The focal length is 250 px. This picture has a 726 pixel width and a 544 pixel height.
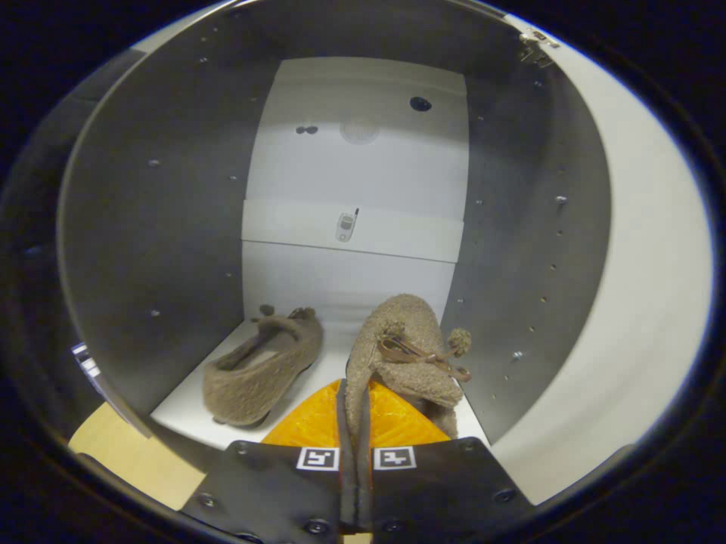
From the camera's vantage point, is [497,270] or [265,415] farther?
[497,270]

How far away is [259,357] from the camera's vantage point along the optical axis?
0.777ft

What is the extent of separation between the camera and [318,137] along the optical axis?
333mm

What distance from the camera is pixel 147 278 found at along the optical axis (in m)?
0.162

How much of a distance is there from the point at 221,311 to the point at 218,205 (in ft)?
0.565

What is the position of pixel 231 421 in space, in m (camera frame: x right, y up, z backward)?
(-0.111, -0.145, -0.152)

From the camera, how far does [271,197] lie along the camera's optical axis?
0.350 metres

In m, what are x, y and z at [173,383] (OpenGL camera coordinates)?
(-0.208, -0.138, -0.185)

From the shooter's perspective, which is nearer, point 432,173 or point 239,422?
point 239,422

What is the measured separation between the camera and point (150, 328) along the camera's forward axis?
0.164 metres

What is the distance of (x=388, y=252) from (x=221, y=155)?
0.951 feet

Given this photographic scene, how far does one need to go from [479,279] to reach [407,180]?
0.196 m

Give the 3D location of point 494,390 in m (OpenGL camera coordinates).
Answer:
(0.140, -0.141, -0.206)

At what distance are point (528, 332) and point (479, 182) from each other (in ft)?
0.797

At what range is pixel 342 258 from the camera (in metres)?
0.374

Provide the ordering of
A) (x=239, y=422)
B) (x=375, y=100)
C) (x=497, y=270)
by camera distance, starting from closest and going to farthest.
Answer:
(x=239, y=422) < (x=497, y=270) < (x=375, y=100)

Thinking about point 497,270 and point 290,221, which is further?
point 290,221

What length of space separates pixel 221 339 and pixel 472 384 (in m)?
0.352

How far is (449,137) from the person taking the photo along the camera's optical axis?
1.093ft

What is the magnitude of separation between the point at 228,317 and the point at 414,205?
346mm

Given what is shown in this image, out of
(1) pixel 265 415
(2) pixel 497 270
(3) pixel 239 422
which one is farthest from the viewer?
(2) pixel 497 270

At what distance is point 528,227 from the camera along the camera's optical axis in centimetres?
19.8

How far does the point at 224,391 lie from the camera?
15.2 centimetres
